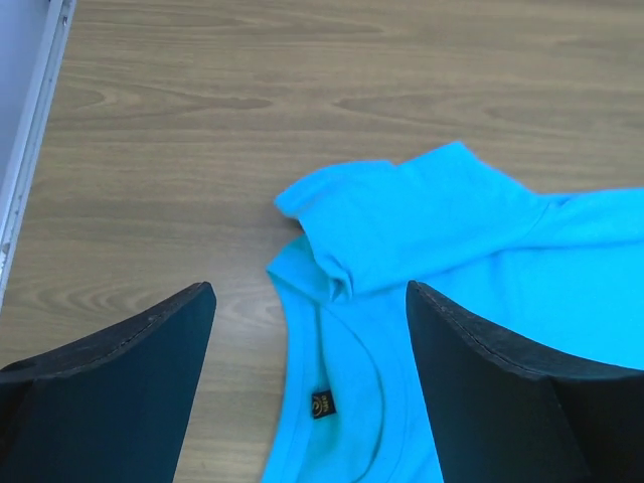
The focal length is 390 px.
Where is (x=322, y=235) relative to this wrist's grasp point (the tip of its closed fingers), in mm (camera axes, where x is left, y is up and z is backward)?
(-4, 23, -90)

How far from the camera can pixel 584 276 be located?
285 mm

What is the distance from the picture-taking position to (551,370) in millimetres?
66

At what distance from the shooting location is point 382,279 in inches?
9.69

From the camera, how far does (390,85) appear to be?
1.049 ft

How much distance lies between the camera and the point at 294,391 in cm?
26.7

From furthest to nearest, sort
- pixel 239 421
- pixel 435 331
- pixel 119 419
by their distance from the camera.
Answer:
pixel 239 421
pixel 435 331
pixel 119 419

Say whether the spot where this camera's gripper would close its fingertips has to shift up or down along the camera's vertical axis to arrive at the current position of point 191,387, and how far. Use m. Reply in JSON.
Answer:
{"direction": "down", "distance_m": 0.028}

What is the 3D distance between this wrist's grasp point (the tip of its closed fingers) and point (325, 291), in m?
0.120

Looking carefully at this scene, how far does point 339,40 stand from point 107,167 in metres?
0.214

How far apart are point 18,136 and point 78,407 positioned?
1.113 ft

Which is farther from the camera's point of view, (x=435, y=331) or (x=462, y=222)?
(x=462, y=222)

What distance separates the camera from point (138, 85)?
31.8cm

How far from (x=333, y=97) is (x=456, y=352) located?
26.8 cm

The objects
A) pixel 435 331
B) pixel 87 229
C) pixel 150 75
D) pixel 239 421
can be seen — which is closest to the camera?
pixel 435 331

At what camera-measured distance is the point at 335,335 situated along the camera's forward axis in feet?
0.885

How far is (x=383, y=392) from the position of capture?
0.266 metres

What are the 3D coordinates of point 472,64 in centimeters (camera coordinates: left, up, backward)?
(-12.3, 15.1, -32.4)

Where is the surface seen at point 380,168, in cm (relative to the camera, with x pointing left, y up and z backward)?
(-4.1, 5.7, -28.7)

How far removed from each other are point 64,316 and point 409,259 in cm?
24.7

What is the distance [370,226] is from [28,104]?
0.991 ft

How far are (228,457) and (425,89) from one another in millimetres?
312

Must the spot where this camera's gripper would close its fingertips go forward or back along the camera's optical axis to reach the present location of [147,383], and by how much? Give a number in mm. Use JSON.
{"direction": "back", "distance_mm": 56}

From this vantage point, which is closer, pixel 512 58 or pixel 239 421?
pixel 239 421

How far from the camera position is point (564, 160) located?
0.307 meters

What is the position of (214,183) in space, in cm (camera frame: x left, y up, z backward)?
(8.4, 4.9, -30.2)

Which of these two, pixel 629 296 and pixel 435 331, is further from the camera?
pixel 629 296
